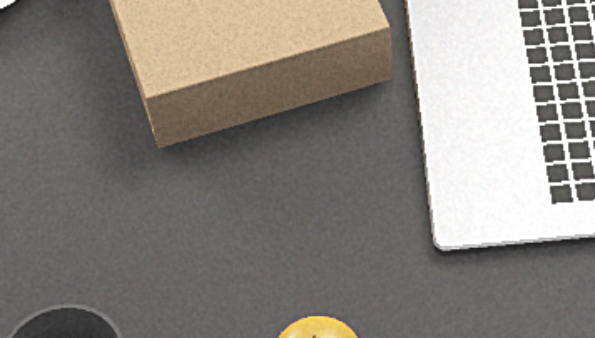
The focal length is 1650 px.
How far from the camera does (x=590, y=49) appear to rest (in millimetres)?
1291

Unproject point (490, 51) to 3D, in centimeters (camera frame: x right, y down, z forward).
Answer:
(15.2, -9.3, 130.0)

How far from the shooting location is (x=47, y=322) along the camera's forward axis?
1091 millimetres

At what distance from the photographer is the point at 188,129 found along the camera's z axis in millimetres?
1278

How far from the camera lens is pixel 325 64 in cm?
126.7

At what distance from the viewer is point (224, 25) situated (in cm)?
127.0

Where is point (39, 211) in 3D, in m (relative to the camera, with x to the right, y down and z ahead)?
(-0.197, 0.033, 1.259)

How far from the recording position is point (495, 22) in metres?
1.32

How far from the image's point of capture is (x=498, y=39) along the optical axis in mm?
1306

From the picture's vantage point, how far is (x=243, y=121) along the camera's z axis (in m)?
1.29

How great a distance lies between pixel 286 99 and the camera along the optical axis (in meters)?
1.29
